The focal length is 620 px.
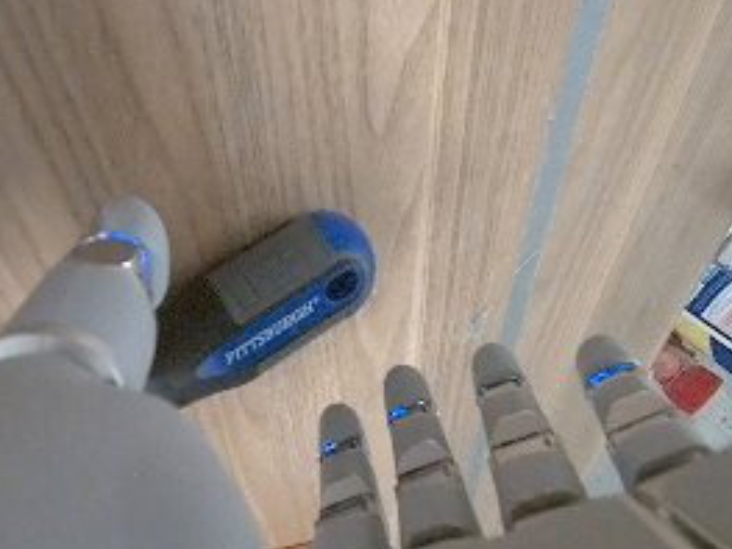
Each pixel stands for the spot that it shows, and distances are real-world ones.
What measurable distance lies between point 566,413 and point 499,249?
0.992ft

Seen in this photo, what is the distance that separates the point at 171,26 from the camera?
0.150 meters

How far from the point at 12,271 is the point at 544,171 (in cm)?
22.9

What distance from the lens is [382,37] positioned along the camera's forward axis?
7.71 inches

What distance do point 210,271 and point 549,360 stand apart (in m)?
0.317

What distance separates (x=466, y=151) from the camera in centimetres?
25.4

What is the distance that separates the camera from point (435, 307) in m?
0.305

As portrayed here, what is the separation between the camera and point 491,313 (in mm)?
348

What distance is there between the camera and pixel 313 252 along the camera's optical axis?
18.9 centimetres

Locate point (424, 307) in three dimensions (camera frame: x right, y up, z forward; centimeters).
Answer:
(2.6, -1.6, 29.9)

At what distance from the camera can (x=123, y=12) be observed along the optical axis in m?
0.141

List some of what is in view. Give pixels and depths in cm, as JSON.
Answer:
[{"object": "screwdriver", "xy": [268, 305], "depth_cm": 17.9}]

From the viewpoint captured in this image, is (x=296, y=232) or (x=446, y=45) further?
(x=446, y=45)

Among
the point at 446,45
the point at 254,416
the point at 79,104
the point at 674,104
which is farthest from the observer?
the point at 674,104

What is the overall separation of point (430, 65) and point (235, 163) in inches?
2.90

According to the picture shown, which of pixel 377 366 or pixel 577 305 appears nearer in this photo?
pixel 377 366

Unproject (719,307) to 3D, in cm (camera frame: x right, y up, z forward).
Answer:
(48.9, -5.2, 94.0)

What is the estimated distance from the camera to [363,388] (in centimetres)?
30.1
